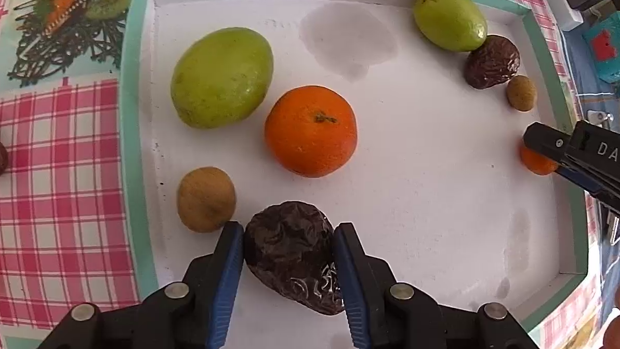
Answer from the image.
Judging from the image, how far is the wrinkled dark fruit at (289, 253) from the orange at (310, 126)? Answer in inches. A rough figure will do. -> About 2 inches
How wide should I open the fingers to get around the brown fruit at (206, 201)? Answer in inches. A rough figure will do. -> About 1 inch
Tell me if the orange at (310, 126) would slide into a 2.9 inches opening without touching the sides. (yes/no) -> Yes
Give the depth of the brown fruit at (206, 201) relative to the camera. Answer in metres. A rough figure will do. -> About 0.12 metres
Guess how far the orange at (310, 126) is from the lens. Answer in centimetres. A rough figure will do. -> About 12 centimetres
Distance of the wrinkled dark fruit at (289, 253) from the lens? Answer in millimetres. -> About 107 millimetres
